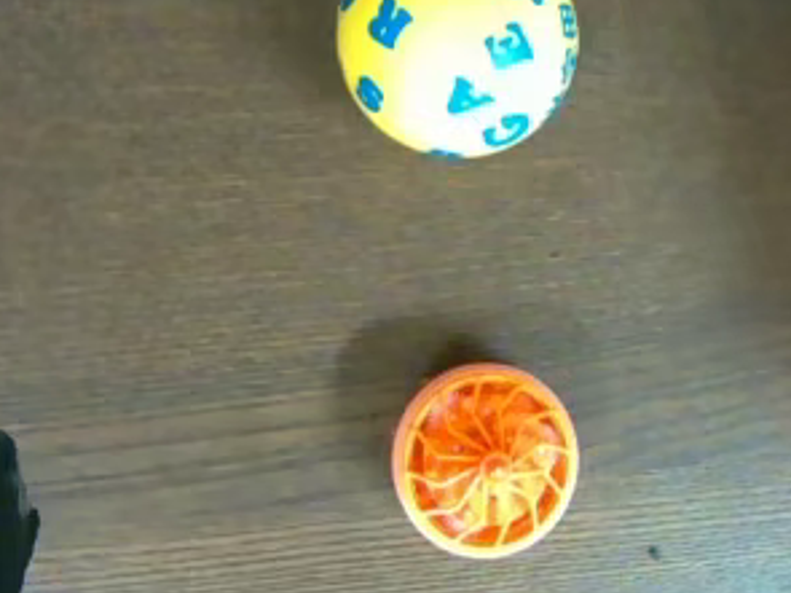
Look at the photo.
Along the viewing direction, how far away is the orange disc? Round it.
24 centimetres
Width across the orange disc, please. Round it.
5 centimetres
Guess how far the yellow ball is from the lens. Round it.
22 centimetres
